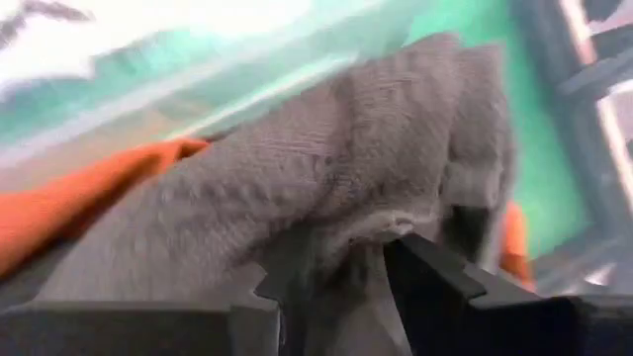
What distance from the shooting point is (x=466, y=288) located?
0.211 ft

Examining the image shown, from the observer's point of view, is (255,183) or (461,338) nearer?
(461,338)

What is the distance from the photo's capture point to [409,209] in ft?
0.319

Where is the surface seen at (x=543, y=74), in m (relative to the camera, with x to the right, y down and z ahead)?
(0.140, -0.066, 0.198)

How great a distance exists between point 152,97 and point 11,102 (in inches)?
2.80

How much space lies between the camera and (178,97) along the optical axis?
17.8 cm

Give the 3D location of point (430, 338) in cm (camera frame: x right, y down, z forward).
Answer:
(2.8, 4.0, 7.9)

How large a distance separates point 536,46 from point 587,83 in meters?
0.044

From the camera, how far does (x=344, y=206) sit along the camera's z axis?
0.097 meters

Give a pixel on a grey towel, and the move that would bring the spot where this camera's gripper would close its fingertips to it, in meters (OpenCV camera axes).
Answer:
(326, 188), offset (-0.009, -0.016, -0.012)

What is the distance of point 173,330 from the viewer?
3.5 centimetres

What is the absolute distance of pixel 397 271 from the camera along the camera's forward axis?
9.0 cm

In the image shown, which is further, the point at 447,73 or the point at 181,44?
the point at 181,44

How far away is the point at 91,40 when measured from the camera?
0.543ft

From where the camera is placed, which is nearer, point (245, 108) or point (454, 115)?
point (454, 115)

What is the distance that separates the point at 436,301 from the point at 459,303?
0.034 feet

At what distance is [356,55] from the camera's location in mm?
186

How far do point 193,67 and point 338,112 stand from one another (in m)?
0.113
